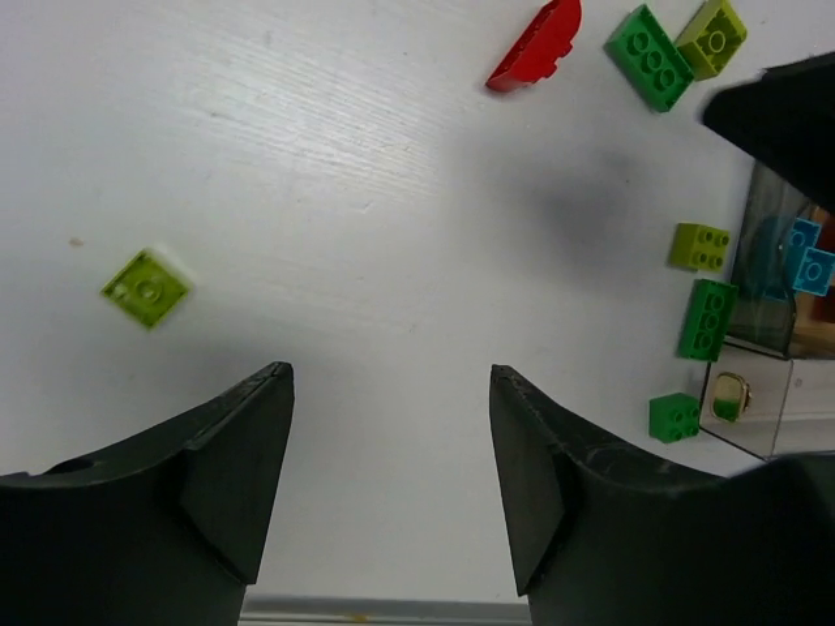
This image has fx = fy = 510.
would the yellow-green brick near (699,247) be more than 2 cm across yes
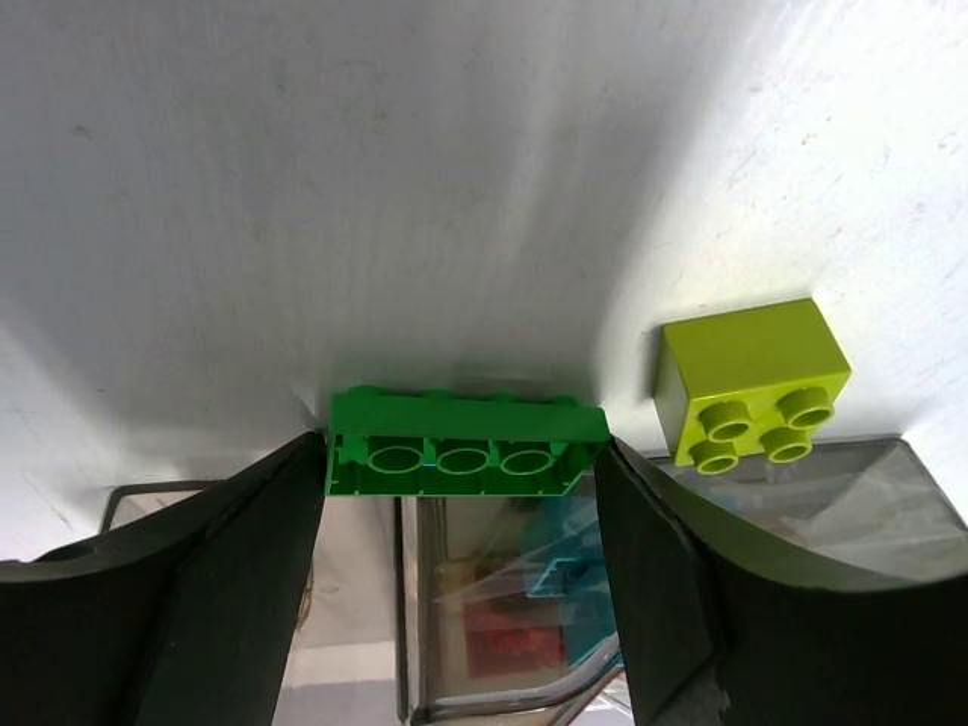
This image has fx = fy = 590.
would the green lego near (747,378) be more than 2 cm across yes
